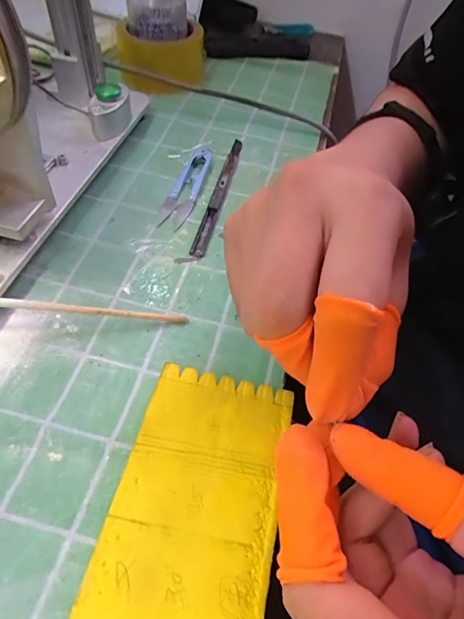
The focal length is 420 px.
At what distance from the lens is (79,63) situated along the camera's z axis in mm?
384

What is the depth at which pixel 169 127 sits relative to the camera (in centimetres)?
43.2

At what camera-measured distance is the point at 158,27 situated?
17.39 inches

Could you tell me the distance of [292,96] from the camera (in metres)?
0.489

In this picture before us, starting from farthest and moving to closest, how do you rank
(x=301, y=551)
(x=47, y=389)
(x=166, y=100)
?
(x=166, y=100) → (x=47, y=389) → (x=301, y=551)

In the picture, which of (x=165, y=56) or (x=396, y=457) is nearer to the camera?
(x=396, y=457)

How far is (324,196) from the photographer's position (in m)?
0.149

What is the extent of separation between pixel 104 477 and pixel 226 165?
11.40 inches

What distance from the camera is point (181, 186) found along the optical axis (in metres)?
0.370

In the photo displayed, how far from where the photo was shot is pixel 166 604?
0.182 meters

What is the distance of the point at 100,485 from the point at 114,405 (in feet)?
0.147

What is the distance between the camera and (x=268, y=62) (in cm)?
54.0

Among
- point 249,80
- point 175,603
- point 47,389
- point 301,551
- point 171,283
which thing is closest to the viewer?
point 301,551

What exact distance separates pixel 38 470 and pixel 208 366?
0.361 feet

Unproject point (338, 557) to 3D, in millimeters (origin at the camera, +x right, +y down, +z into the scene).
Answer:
(32, 76, 128)

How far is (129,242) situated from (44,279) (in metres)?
0.068

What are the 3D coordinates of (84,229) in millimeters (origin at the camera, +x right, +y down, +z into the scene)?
(-117, -64, 332)

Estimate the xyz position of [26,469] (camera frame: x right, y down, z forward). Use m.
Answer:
(-0.109, 0.085, 0.222)

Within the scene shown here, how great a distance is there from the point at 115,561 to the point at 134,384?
9.6 centimetres

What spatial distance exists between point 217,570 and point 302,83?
1.708 ft

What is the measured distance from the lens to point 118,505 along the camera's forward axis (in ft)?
0.669

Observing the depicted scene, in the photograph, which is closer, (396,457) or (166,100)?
(396,457)

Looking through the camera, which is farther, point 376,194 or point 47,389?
point 47,389
